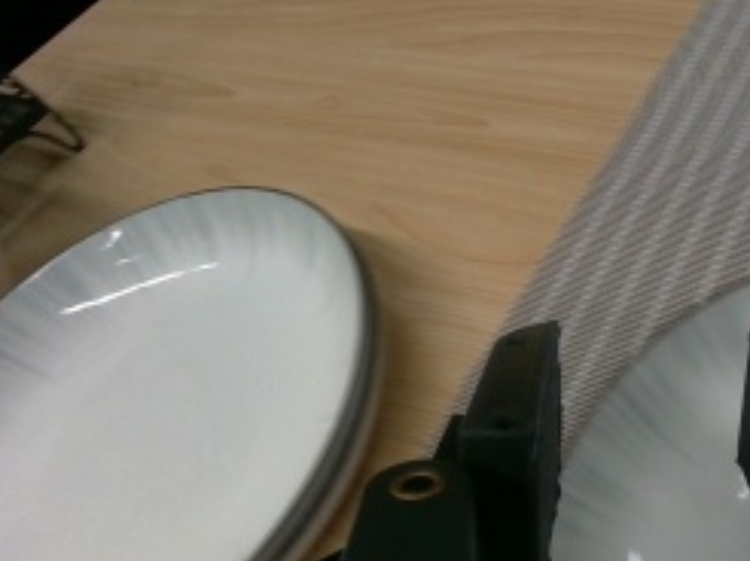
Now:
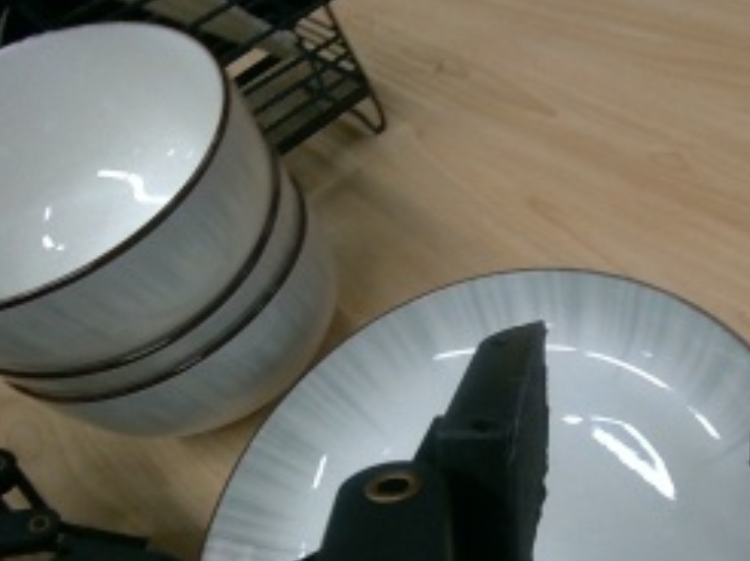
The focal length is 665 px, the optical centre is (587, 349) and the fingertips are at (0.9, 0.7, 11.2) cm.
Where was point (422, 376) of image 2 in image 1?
[86, 325]
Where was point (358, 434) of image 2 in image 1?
[32, 389]
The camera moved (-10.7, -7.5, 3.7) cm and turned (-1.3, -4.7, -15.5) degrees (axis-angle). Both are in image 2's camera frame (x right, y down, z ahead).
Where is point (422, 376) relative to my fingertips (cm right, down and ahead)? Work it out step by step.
Same point in image 1: (86, 325)
Lens distortion: small
With the camera's turn undone = (86, 325) rotated by (1.3, 4.7, 15.5) degrees = (190, 193)
Disparity in x = 190 - 422 = -232 px
Pixels from centre = 190 - 587 = -397 px
Depth = (focal length * move right - pixels from centre * move ahead) / disparity = (665 * (-10.7) - (-397) * 3.7) / (-232) = (-7115.5 - (-1468.9)) / (-232) = -5646.6 / (-232) = 24.3 cm
Right of the camera = (x - centre x) * depth / focal length = (422 - 587) * 24.3 / 665 = -6.0 cm
Down from the camera = (y - centre y) * depth / focal length = (376 - 349) * 24.3 / 665 = 1.0 cm
Offset = (right, down, depth) - fingertips = (-6.0, 1.0, 24.3) - (0.9, 0.7, 11.2) = (-6.9, 0.3, 13.1) cm
If I closed now, would that point be between the fingertips? no
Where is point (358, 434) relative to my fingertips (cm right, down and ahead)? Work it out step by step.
Same point in image 1: (32, 389)
Lens distortion: small
With the camera's turn undone = (32, 389) rotated by (1.3, 4.7, 15.5) degrees = (128, 238)
Disparity in x = 128 - 358 = -230 px
Pixels from centre = 128 - 587 = -459 px
Depth = (focal length * move right - pixels from centre * move ahead) / disparity = (665 * (-10.7) - (-459) * 3.7) / (-230) = (-7115.5 - (-1698.3)) / (-230) = -5417.2 / (-230) = 23.6 cm
Right of the camera = (x - centre x) * depth / focal length = (358 - 587) * 23.6 / 665 = -8.1 cm
Down from the camera = (y - centre y) * depth / focal length = (434 - 349) * 23.6 / 665 = 3.0 cm
Offset = (right, down, depth) - fingertips = (-8.1, 3.0, 23.6) - (0.9, 0.7, 11.2) = (-9.0, 2.3, 12.4) cm
If I closed now, would that point be between the fingertips? no
